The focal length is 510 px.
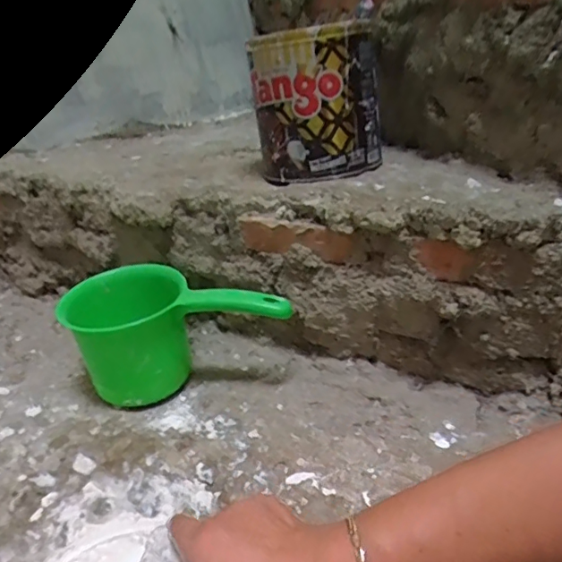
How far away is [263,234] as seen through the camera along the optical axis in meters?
0.567

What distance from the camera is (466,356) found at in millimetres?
518

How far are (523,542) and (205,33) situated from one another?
0.892m

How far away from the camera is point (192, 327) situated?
0.674 meters

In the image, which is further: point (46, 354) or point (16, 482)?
point (46, 354)

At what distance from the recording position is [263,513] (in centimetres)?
36.2

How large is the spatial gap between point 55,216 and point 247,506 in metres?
0.502

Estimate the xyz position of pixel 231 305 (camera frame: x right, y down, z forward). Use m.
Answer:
(-0.052, 0.026, 0.535)

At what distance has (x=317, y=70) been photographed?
52.9 centimetres

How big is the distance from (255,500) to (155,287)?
0.292 m

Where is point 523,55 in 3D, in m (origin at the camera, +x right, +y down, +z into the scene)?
(0.213, -0.199, 0.452)

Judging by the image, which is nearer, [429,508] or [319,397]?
[429,508]

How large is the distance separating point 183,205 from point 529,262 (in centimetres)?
37.1

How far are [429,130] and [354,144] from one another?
0.356ft

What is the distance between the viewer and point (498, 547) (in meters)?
0.295

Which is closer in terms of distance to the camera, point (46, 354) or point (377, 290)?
point (377, 290)

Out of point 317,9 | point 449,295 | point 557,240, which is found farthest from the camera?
point 317,9

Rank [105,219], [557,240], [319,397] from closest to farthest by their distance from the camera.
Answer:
[557,240] < [319,397] < [105,219]

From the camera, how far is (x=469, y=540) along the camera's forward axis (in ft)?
0.983

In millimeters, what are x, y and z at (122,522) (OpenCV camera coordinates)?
(-138, 209, 445)

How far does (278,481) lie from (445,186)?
331 mm

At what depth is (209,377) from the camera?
24.53 inches

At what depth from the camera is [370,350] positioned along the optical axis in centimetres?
56.7
